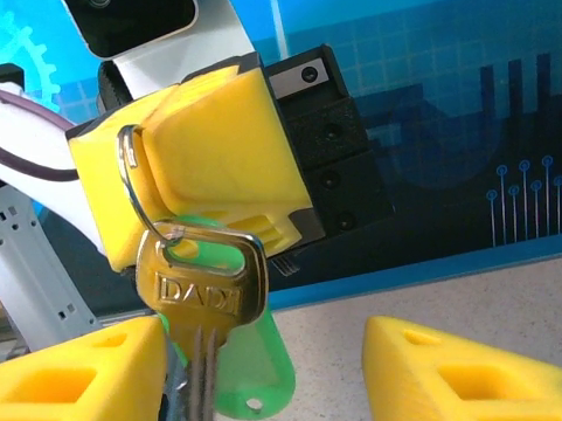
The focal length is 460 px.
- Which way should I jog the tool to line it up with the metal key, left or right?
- left
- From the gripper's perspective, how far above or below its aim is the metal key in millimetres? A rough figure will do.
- up 14 mm
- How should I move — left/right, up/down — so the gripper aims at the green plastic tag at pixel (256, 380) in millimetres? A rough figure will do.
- left 1 mm, down 9 mm
